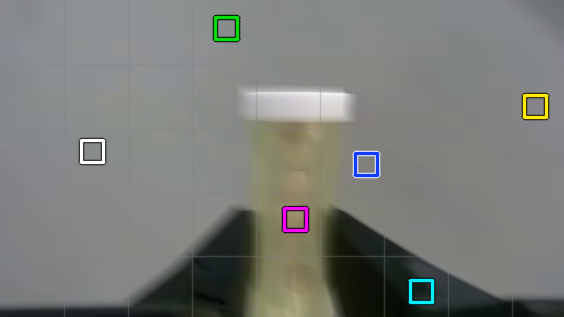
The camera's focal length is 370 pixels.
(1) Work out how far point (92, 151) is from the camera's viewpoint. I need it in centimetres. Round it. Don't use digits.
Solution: twenty-four centimetres
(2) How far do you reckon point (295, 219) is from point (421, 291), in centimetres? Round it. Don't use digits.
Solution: four centimetres
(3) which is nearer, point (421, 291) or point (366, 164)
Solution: point (421, 291)
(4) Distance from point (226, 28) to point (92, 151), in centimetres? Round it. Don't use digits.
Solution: twelve centimetres
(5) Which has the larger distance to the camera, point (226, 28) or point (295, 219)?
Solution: point (226, 28)
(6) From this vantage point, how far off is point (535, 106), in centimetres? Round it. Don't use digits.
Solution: eighteen centimetres
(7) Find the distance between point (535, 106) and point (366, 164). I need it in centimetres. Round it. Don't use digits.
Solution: eight centimetres
